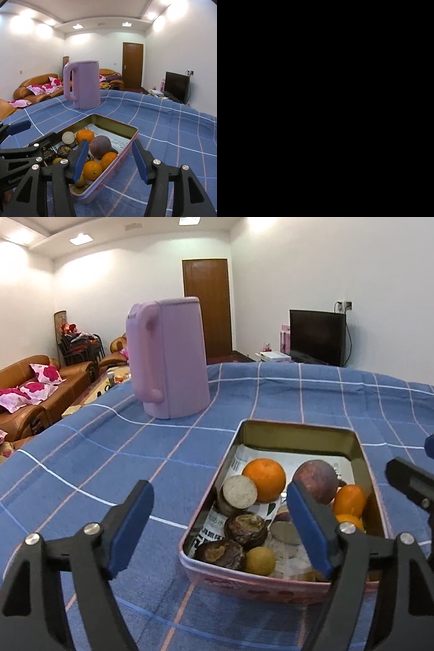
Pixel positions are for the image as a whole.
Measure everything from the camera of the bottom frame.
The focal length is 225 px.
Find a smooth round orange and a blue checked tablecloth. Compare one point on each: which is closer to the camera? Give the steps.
Smooth round orange: pixel (265, 478), depth ≈ 20.4 cm
Blue checked tablecloth: pixel (115, 453), depth ≈ 30.6 cm
Depths: 20.4 < 30.6
Closer to the camera: smooth round orange
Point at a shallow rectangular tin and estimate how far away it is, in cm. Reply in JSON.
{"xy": [299, 427], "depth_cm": 26.8}
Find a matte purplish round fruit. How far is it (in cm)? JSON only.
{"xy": [315, 480], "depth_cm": 18.2}
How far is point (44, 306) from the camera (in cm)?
267.9
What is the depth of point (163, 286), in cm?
348.2
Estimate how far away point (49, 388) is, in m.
1.92
